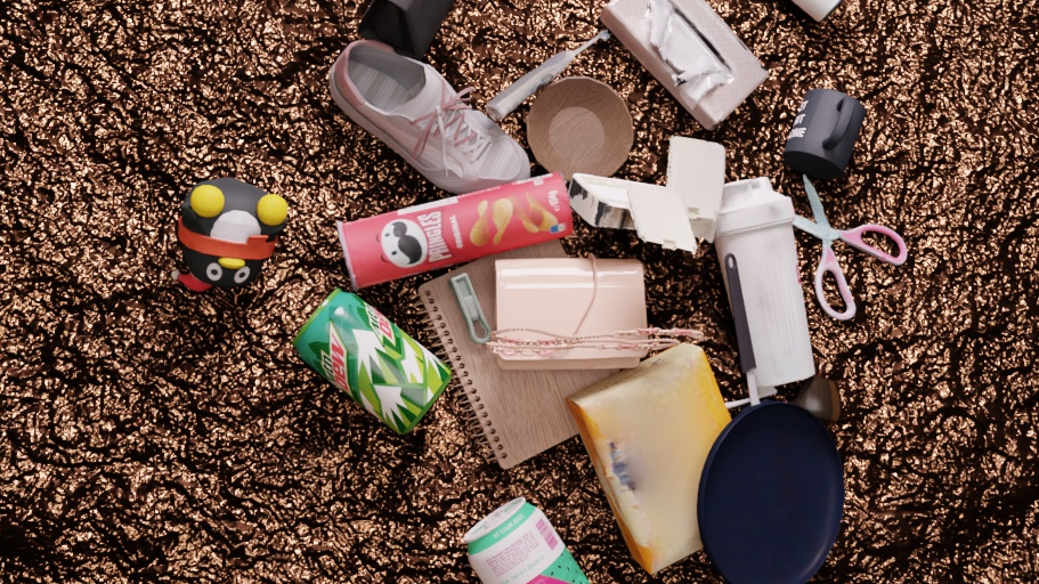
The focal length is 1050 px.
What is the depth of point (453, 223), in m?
1.034
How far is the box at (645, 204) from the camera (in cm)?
104.1
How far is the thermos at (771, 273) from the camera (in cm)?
113.3
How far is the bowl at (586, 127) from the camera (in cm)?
113.2
